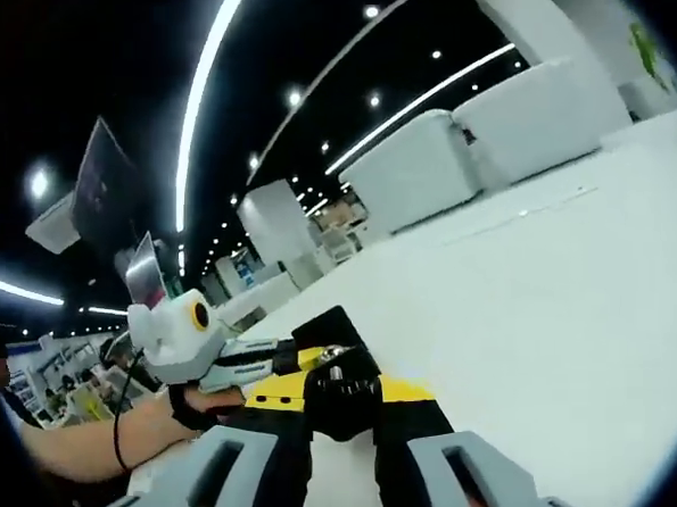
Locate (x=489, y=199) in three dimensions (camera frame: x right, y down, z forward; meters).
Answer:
(0.381, -0.140, 0.513)

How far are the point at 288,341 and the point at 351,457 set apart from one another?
0.130 m

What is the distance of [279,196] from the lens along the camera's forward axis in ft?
15.465

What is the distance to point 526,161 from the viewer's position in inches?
17.59

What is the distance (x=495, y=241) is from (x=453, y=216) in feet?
1.056

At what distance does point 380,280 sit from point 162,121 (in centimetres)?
279.7

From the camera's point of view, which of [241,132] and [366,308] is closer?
[366,308]

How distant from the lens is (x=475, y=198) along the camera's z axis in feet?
2.098

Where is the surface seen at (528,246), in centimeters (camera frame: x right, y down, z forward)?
(20.7, -1.0, 20.3)

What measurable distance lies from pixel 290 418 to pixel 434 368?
111mm

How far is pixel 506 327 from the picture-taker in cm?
12.9

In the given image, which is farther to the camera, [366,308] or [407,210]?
[407,210]

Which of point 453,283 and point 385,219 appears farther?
point 385,219

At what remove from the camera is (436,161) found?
2.014 ft

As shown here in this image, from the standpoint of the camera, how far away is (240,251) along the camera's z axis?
488.6 centimetres

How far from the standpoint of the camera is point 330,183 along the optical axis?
4.775 m

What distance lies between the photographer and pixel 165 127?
73.99 inches
